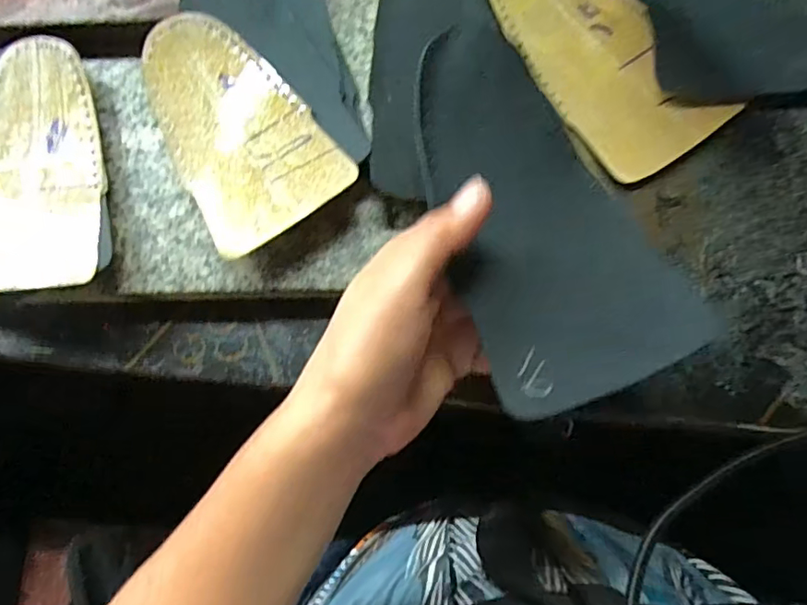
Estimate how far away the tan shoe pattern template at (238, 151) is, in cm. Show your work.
Opposite edges: (159, 22), (300, 221)
Actual span ≈ 13.5 cm
Apparent span = √((300 − 159)² + (221 − 22)²) = 244 px
Focal length ≈ 530 px
Distance from the camera = focal length × actual span ÷ apparent span = 530 × 13.5 ÷ 244 = 29.3 cm
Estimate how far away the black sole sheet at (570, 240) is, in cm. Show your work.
Opposite edges: (431, 35), (681, 359)
Actual span ≈ 17.6 cm
Apparent span = √((681 − 431)² + (359 − 35)²) = 409 px
Distance from the camera = focal length × actual span ÷ apparent span = 530 × 17.6 ÷ 409 = 22.8 cm
